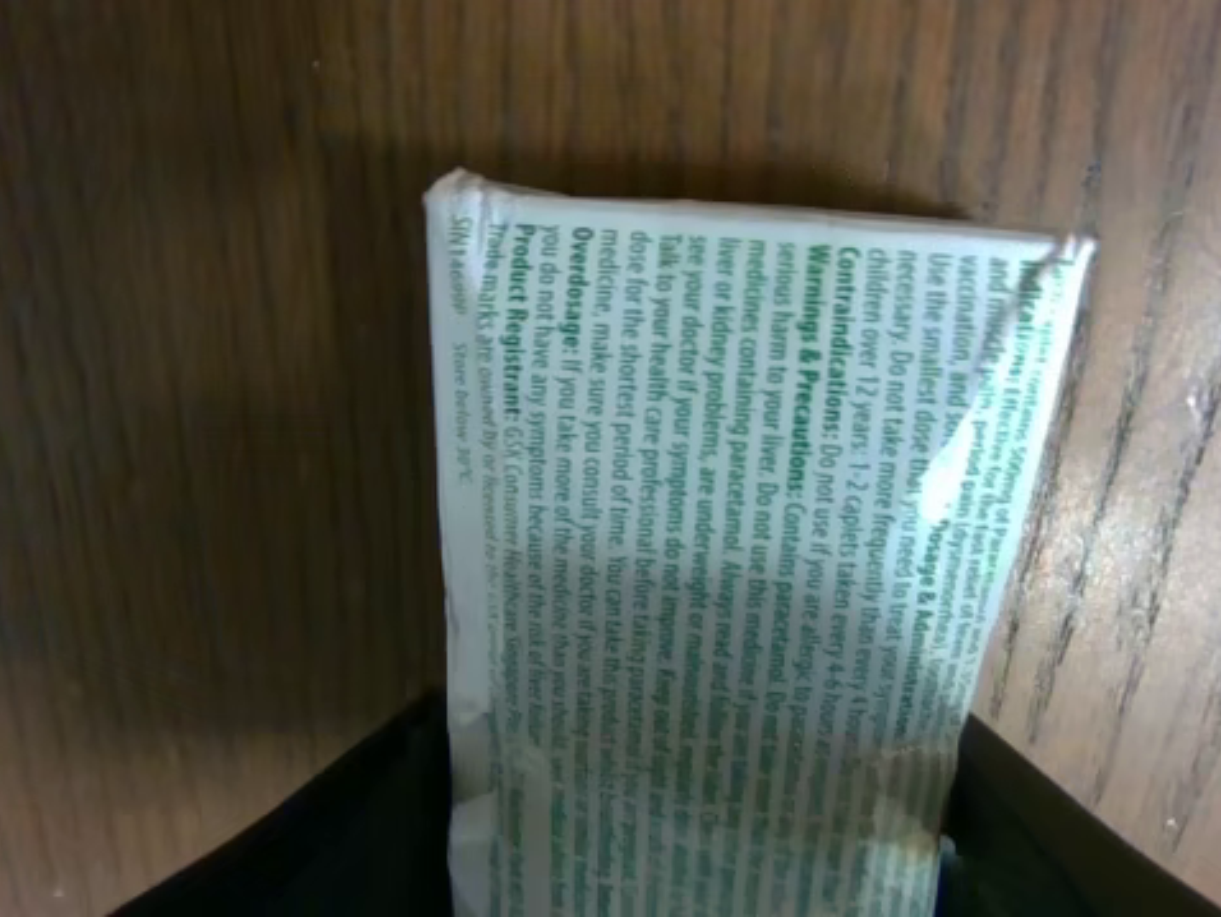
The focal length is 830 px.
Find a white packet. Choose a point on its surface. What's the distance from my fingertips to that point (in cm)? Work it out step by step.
Where the fingertips would meet: pixel (683, 758), depth ≈ 9.5 cm
White packet: pixel (744, 560), depth ≈ 7.4 cm
Forward = object depth - fingertip depth = 7.4 - 9.5 = -2.1 cm
Right of the fingertips ≈ 0.6 cm
Down from the fingertips ≈ -2.5 cm
Distance = √(forward² + right² + down²) = √((-2.1)² + 0.6² + (-2.5)²) = 3.3 cm
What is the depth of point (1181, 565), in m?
0.094
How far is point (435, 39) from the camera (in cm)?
8.0
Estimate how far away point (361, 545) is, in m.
0.098
